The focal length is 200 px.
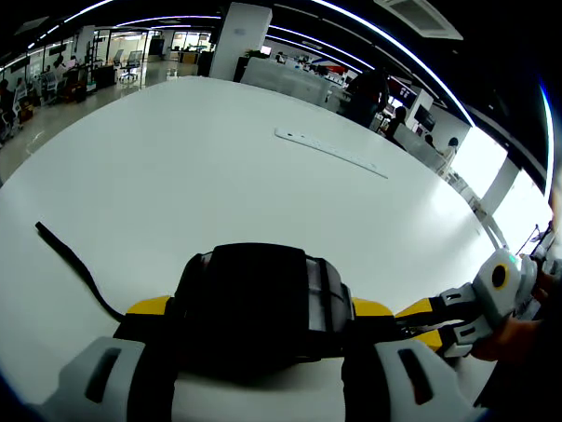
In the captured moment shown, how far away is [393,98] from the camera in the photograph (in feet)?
8.497

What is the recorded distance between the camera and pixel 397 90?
2448mm

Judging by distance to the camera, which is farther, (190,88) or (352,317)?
(190,88)

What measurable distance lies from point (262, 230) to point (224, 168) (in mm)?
104

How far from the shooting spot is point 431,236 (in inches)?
12.58

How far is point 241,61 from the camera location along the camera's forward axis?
350.3 centimetres

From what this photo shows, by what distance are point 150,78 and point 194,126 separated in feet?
16.153

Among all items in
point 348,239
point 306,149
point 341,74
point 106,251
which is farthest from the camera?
point 341,74

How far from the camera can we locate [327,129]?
1.841 feet

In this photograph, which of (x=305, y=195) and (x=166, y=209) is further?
(x=305, y=195)

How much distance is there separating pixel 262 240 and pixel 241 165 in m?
0.121

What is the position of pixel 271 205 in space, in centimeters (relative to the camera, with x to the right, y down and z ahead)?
(-1.1, -0.6, 21.6)

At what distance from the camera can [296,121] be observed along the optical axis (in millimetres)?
504

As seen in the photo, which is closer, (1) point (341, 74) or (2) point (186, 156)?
(2) point (186, 156)

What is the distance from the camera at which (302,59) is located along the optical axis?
4.884 meters

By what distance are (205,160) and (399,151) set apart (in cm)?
97.3

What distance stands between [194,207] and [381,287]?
8.32 inches

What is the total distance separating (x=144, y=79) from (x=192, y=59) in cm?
159.9

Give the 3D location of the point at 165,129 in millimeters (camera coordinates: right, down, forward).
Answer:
(-191, -136, 265)

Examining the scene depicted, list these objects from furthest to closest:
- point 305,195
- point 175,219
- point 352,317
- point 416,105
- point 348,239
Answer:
point 416,105
point 305,195
point 348,239
point 175,219
point 352,317

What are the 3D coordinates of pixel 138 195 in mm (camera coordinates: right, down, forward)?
(-145, -16, 161)

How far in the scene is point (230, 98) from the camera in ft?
1.663

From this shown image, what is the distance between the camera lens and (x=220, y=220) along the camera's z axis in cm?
17.7
